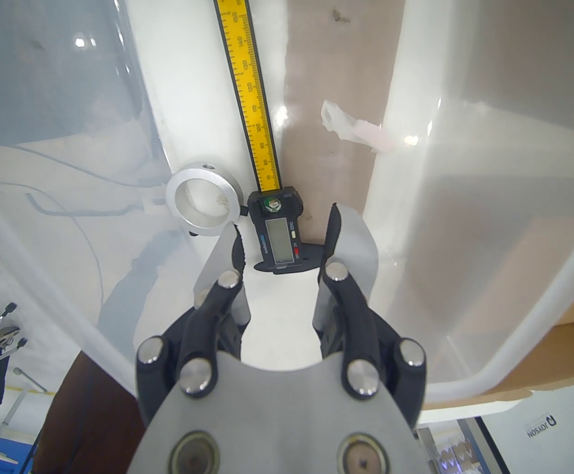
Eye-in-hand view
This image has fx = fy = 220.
The surface at (66, 348) has a depth from the camera of 1539 mm.
In this image, the depth of the surface at (474, 366) is roughly 117 mm.
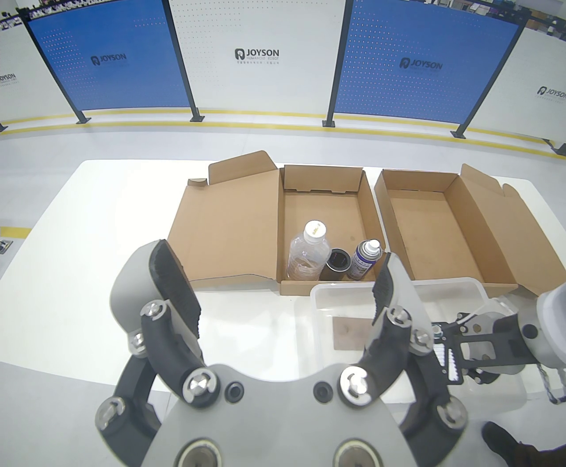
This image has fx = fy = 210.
The surface at (145, 79) has a depth from the camera of 2060 mm.
In this image, the depth of the open brown cardboard box at (322, 208) is roughly 555 mm.
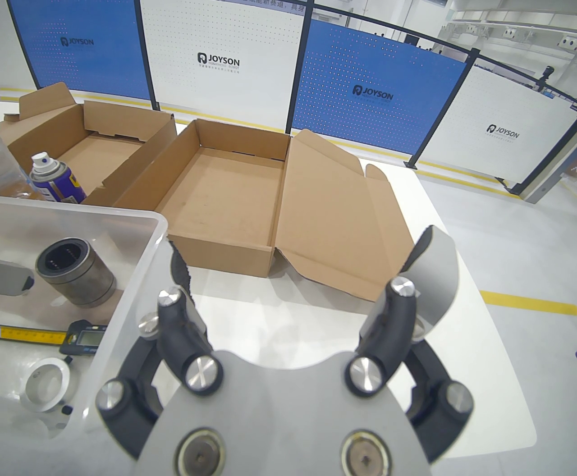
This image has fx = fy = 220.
The bin at (153, 225) has a depth from the camera of 233 mm.
In this image, the depth of the surface at (139, 192) is roughly 314 mm.
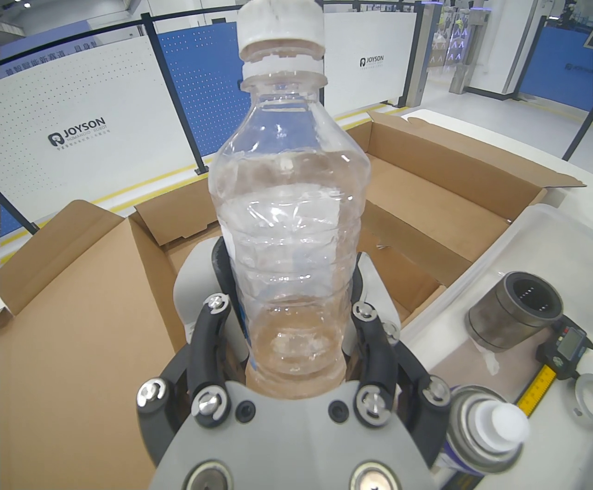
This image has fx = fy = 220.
The surface at (166, 215) has a depth from the camera of 306 mm.
In this image, the depth of the surface at (478, 344) is roughly 217 mm.
